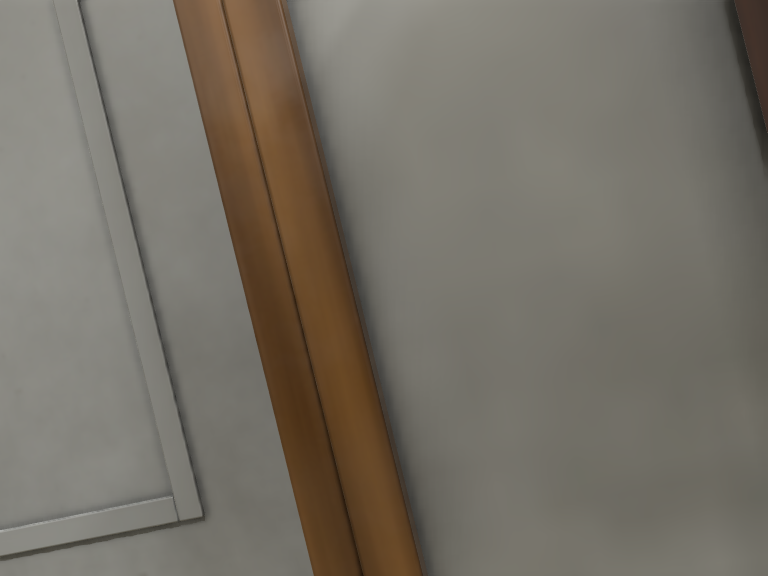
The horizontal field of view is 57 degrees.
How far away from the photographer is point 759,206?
38.3 centimetres

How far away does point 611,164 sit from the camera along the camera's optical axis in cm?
39.6

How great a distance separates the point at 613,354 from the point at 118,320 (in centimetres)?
39.5

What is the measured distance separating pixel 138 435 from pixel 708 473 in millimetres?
429

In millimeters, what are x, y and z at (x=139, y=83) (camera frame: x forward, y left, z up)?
(572, 198, 166)

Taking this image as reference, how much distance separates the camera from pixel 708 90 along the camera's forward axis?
1.266ft

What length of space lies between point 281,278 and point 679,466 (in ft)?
0.82

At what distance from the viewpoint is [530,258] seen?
406 millimetres

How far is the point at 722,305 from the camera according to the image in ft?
1.27

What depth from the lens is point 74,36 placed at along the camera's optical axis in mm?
575

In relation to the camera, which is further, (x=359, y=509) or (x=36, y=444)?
(x=36, y=444)

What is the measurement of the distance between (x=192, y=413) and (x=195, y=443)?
0.03m

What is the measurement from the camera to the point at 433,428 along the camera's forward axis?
0.42m

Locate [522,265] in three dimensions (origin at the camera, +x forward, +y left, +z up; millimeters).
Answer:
(407, -80, 13)

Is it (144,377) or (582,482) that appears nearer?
(582,482)

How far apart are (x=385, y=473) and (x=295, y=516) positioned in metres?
0.19

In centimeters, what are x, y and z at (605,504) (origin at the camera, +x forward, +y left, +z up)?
(40.4, -12.7, -12.4)

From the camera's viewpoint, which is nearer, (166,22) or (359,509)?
(359,509)

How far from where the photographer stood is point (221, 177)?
0.42m

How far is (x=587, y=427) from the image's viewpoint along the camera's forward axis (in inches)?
15.91

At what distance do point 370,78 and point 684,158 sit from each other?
0.18 metres
